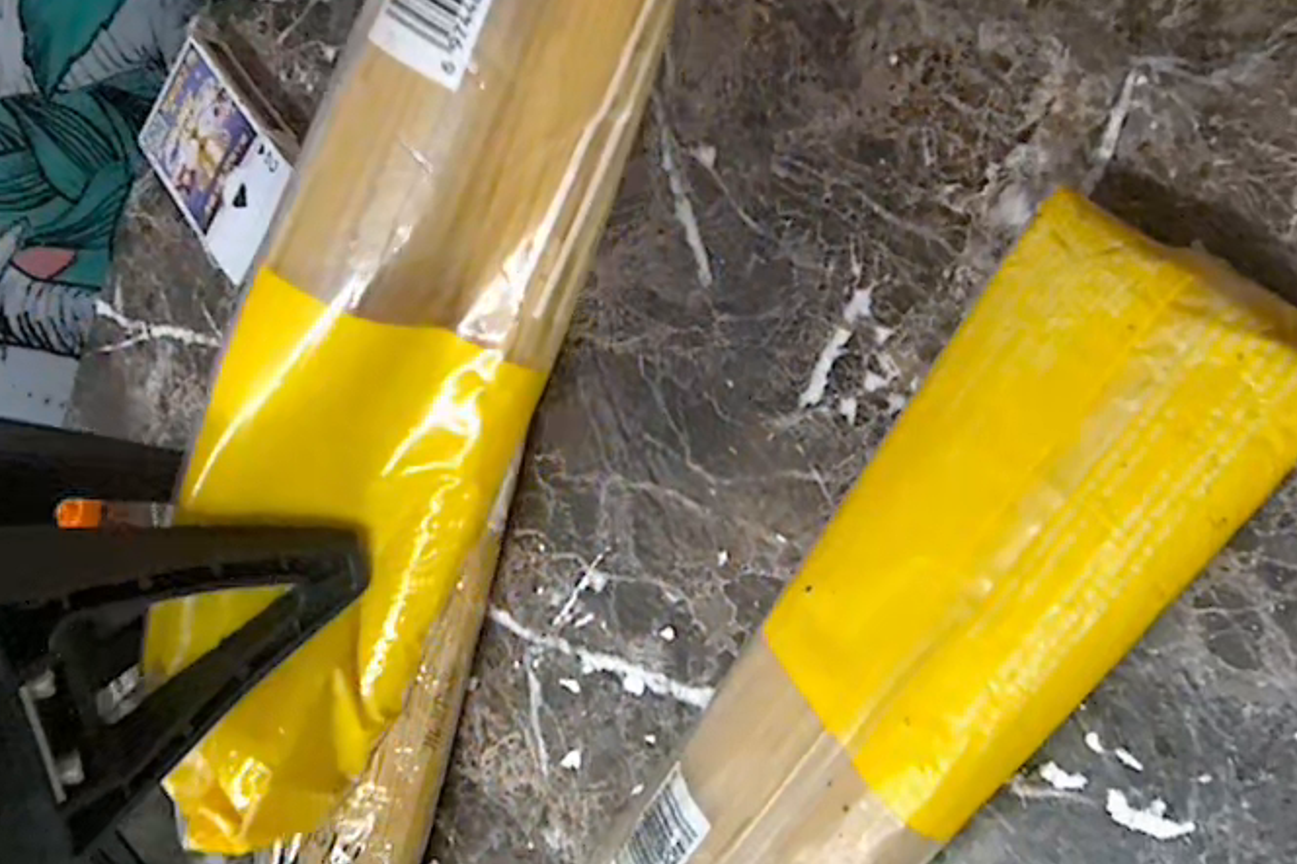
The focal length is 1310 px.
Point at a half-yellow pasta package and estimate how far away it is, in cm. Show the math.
Pixel: (441, 217)
Edges: (313, 128), (599, 230)
Span in the image = sqrt((599 - 313)^2 + (230 - 128)^2) = 304 px
True span ≈ 6.0 cm
Distance from the camera = focal length * true span / span in the image = 1310 * 6.0 / 304 = 25.9 cm
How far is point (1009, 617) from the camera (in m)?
0.323
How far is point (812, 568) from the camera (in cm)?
36.6
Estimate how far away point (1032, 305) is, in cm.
33.5
